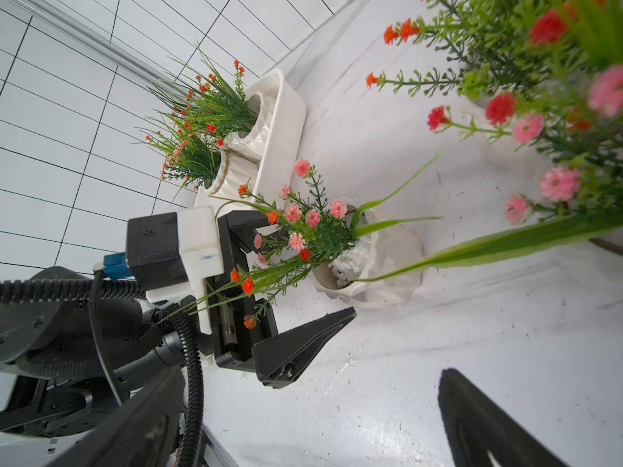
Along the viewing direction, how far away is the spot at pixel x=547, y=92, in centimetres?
The camera is 9 cm from the spot at pixel x=547, y=92.

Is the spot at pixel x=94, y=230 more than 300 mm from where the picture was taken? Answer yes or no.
yes

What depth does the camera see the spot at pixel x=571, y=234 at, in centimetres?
11 cm, roughly.

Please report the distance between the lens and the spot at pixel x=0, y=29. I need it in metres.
It's 0.57 m away.

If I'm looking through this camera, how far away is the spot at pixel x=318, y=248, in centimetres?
I'd estimate 19 cm.

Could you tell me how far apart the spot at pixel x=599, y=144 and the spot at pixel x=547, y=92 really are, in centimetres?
Estimated: 2 cm.

